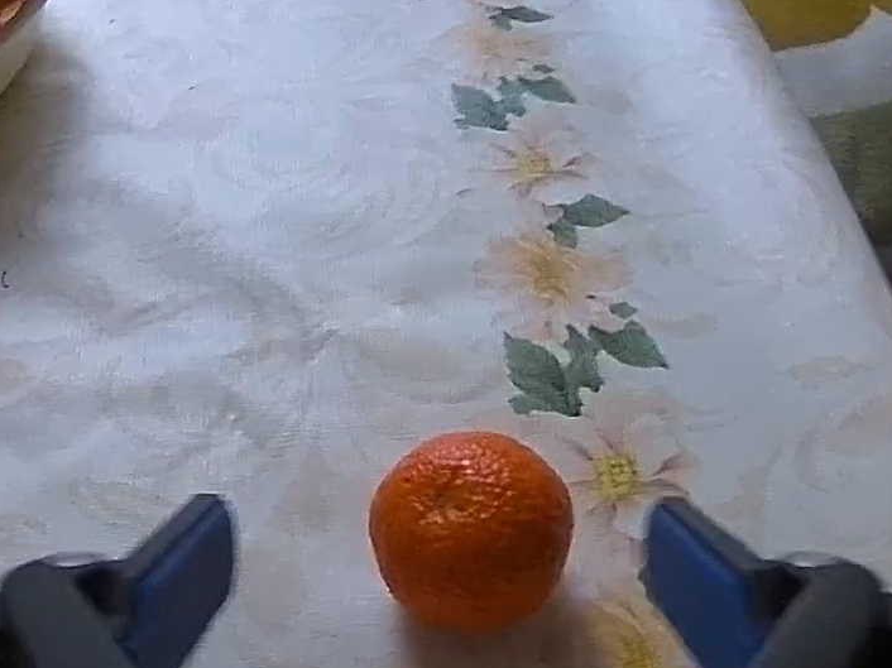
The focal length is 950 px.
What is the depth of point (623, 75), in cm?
28.3
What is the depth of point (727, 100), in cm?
26.4
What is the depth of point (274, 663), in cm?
16.0
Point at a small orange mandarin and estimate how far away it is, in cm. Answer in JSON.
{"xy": [470, 548], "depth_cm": 15.0}
